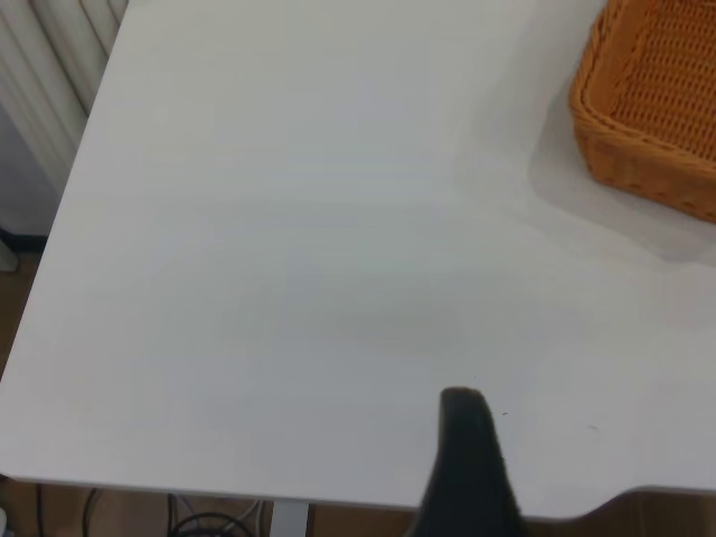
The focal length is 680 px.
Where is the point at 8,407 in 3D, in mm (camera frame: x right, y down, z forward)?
(-255, 94, 494)

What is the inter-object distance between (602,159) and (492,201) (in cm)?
9.0

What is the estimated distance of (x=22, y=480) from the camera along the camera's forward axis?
477 mm

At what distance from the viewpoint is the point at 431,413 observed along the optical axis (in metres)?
0.48

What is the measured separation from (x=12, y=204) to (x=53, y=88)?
534 mm

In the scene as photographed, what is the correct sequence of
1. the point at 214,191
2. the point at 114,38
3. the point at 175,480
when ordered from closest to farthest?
the point at 175,480 < the point at 214,191 < the point at 114,38

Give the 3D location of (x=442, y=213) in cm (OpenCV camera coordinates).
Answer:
(6.2, -5.2, 55.6)

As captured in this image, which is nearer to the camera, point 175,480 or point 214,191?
point 175,480

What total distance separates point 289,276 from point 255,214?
0.07m

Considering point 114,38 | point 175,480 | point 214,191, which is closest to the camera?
point 175,480

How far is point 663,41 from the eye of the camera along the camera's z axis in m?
0.61

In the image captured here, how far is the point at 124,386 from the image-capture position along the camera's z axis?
49.8 centimetres

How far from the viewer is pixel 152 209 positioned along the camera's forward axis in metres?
0.56

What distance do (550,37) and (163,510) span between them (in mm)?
1087

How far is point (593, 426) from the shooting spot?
0.47m

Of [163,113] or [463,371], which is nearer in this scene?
[463,371]

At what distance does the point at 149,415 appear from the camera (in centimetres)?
48.8

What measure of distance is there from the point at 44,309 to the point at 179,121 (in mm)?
197

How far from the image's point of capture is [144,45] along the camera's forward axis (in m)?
0.65

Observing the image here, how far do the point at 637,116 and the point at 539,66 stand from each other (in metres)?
0.10

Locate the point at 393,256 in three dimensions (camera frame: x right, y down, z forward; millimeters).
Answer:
(22, -16, 539)

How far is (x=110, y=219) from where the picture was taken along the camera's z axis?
56.2cm

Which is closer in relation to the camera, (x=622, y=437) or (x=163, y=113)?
(x=622, y=437)
